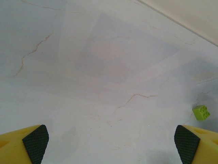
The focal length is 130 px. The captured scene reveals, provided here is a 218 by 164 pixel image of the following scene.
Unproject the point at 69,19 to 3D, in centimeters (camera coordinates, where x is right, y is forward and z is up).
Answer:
(-8.4, 28.2, 13.0)

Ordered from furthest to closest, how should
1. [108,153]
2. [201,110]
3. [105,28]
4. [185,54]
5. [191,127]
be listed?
[185,54]
[201,110]
[105,28]
[108,153]
[191,127]

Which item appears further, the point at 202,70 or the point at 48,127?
the point at 202,70

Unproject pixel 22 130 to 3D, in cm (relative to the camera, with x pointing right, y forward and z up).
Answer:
(-5.4, 8.3, -3.0)

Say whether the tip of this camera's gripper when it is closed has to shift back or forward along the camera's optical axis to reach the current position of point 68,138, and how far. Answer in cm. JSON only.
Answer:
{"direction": "forward", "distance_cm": 12.0}

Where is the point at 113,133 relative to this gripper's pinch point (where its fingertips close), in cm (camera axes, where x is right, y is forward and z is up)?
(0.5, 15.5, -6.2)

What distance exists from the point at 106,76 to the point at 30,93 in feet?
0.46

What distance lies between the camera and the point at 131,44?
0.34 meters

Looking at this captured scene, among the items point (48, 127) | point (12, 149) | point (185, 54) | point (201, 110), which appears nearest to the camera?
point (12, 149)

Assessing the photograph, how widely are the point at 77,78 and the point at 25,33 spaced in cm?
11.9

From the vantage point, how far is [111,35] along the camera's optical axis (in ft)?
1.05

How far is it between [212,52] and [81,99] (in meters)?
0.55

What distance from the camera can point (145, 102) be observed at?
302 millimetres

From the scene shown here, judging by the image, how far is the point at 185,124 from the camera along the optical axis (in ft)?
1.11

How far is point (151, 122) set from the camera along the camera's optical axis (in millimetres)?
294

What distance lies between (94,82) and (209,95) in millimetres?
382

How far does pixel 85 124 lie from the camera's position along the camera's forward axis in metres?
0.23

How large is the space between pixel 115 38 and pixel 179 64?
21.6 cm

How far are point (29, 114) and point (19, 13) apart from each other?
0.596ft

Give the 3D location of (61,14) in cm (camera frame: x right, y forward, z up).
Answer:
(-9.9, 27.7, 14.1)

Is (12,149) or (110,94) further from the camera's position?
(110,94)

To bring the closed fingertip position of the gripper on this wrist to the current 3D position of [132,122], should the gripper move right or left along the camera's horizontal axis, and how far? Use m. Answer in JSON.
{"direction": "right", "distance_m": 0.046}

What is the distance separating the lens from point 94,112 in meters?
0.25

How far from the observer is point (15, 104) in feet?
0.65

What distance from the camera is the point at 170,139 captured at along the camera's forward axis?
11.90 inches

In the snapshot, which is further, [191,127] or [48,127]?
[48,127]

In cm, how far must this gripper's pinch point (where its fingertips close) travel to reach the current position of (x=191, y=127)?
5.2
